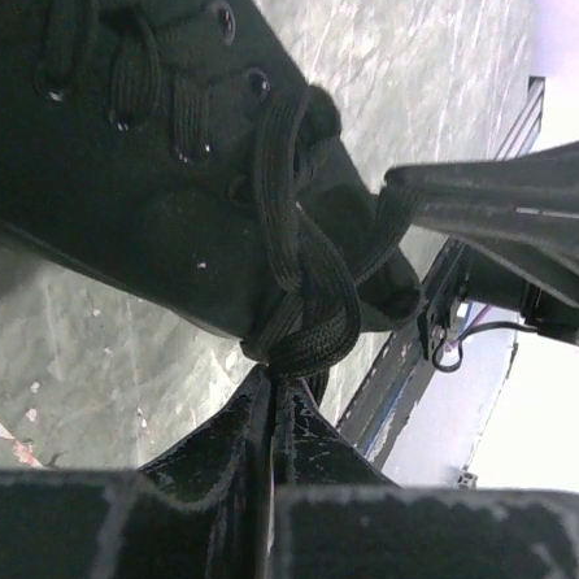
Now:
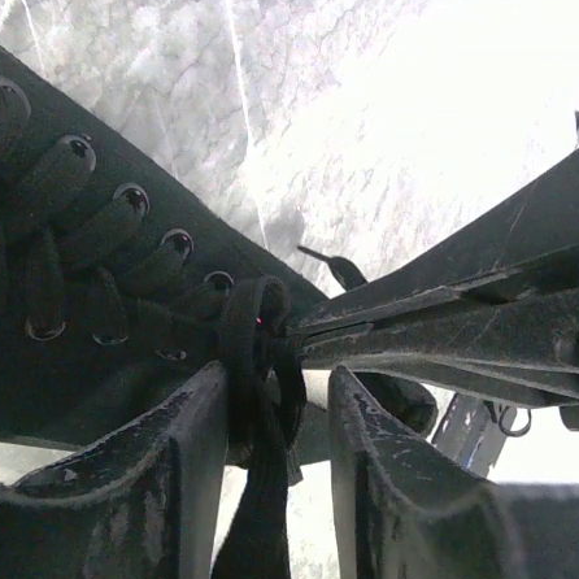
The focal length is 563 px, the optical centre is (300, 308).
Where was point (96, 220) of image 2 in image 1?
out of view
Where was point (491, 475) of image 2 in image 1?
[414, 414]
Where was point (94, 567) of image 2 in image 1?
on the gripper
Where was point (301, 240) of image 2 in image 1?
hidden
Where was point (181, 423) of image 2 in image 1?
on the gripper
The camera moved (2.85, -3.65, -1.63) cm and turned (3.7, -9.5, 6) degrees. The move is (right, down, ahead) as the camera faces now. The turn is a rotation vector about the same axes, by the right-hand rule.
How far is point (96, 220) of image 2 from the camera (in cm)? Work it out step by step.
Match in image 1: out of view, so can't triangulate
Depth by eye ≈ 12.5 cm
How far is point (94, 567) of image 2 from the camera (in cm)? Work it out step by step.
Match in image 1: it moves with the camera, so can't triangulate
Depth by eye ≈ 5.4 cm
